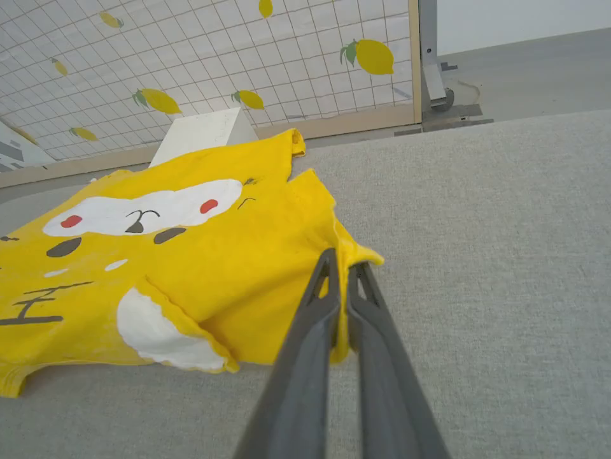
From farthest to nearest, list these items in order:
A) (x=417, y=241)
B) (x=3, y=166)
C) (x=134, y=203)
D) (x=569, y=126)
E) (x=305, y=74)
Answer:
1. (x=3, y=166)
2. (x=305, y=74)
3. (x=134, y=203)
4. (x=569, y=126)
5. (x=417, y=241)

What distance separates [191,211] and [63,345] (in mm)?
159

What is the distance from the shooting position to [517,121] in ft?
0.990

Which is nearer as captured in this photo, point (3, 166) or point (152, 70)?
point (152, 70)

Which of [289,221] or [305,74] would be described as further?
[305,74]

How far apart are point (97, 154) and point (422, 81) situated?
1078 millimetres

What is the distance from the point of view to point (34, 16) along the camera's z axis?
28.64 inches

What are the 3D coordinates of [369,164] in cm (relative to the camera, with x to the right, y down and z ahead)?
(6.4, -6.4, 31.0)

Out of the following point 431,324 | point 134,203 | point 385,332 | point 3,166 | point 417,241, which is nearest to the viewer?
point 385,332

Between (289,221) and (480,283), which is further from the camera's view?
(480,283)

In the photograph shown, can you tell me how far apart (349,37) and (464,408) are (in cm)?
72.5

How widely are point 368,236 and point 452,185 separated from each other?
87 millimetres

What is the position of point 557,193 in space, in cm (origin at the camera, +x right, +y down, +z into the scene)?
(19.6, -2.8, 22.8)

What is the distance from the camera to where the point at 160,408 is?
0.744ft

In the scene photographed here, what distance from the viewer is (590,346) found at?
0.166 meters

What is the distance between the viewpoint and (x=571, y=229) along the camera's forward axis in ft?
0.681

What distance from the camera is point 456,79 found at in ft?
2.931

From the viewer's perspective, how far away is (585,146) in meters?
0.248

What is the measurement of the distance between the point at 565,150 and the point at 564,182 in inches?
1.60

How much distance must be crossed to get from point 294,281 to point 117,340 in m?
0.131

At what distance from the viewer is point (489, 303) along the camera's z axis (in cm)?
19.6

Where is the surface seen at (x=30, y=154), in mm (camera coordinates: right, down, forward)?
(-987, -269, 1170)

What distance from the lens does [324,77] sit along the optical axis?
763 mm
